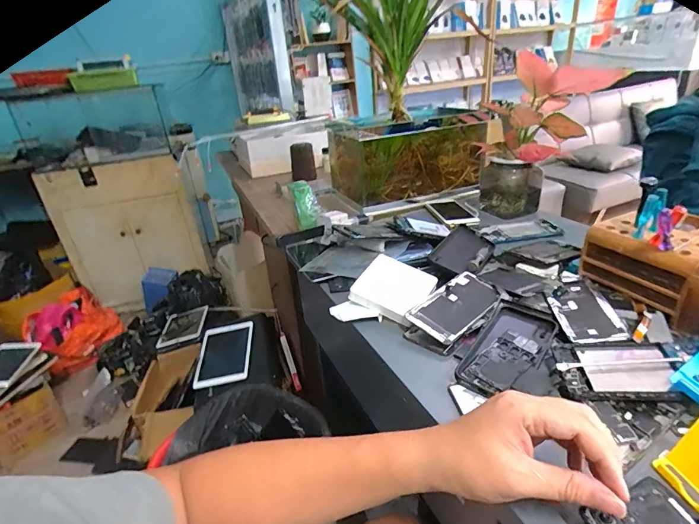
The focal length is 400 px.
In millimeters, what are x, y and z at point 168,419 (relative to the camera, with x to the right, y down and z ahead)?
(-541, 472, 1181)

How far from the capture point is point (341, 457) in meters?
0.35

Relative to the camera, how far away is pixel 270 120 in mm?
1622

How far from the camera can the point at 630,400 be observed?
0.40 m

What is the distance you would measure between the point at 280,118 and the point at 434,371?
4.603 feet

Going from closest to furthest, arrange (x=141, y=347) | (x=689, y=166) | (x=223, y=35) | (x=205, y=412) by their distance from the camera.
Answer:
(x=689, y=166) → (x=205, y=412) → (x=141, y=347) → (x=223, y=35)

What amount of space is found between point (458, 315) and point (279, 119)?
134.1cm

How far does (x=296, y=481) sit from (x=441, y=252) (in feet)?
1.41

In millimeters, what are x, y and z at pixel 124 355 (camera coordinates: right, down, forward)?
(-920, 382, 1619)

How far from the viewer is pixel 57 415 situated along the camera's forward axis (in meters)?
1.52

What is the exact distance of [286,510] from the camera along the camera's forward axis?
35.7 centimetres

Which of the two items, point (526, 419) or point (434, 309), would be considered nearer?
point (526, 419)

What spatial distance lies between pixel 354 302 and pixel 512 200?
478mm

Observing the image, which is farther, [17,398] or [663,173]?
[17,398]

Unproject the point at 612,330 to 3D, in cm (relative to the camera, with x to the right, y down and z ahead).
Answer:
(31.4, 8.2, 47.4)

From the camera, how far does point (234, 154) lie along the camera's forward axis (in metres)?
1.62

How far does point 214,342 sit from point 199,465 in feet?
3.34

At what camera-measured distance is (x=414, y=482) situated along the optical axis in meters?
0.33

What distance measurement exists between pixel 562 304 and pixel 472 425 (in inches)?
11.14

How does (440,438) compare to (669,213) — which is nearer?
(440,438)

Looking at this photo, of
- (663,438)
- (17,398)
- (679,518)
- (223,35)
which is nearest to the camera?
(679,518)

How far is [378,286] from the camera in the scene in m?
0.61

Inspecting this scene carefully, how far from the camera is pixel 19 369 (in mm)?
1355
